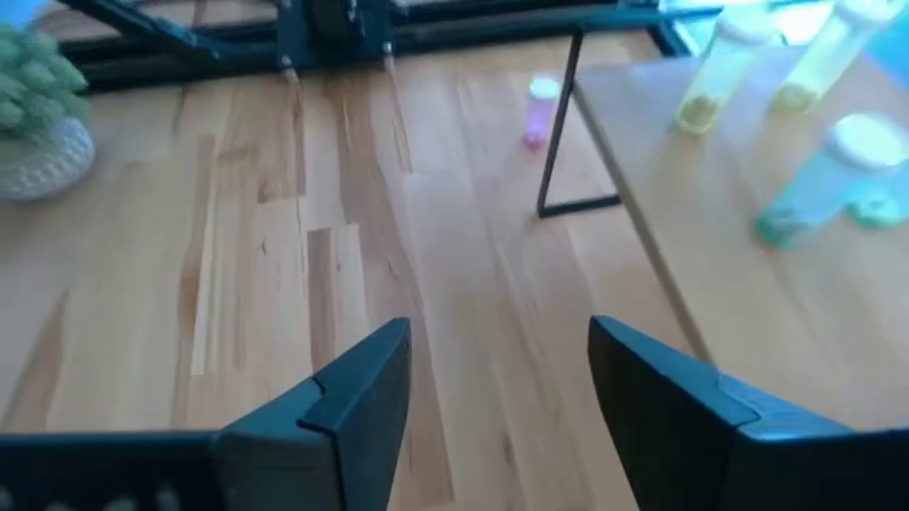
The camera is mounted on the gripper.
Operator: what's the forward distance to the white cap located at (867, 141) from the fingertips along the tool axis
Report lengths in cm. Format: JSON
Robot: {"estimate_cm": 8.4}
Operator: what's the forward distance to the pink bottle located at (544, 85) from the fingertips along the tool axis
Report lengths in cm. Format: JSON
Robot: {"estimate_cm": 33.6}
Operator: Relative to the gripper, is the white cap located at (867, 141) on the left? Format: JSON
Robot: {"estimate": false}
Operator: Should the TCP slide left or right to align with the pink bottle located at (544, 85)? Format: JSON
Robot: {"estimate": "right"}
